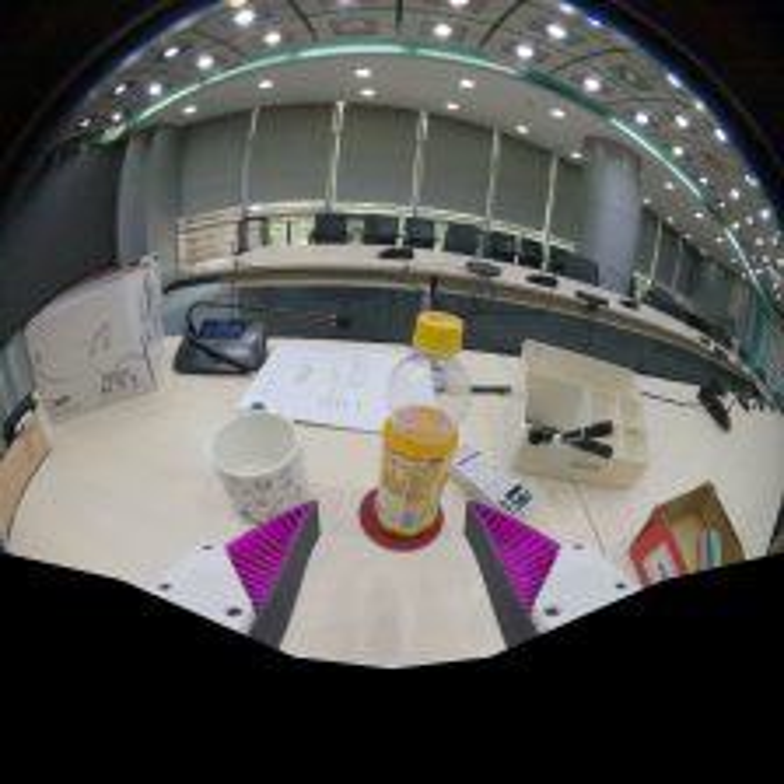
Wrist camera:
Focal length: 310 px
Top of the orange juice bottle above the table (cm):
21.5
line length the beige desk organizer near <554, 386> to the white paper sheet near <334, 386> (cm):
33.8
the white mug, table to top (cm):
8.1
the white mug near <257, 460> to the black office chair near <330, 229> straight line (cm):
445.6
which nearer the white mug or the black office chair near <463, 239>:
white mug
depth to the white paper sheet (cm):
48.4
